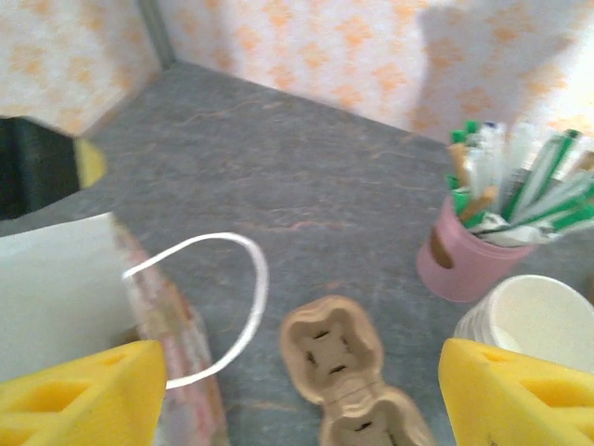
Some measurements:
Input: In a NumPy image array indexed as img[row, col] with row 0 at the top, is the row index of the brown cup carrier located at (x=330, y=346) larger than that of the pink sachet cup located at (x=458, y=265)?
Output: yes
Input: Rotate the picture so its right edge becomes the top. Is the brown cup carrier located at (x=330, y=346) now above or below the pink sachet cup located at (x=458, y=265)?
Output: below
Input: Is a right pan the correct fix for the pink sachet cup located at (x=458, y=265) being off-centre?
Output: yes
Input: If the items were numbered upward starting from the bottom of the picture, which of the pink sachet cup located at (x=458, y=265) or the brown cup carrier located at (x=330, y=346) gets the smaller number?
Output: the brown cup carrier
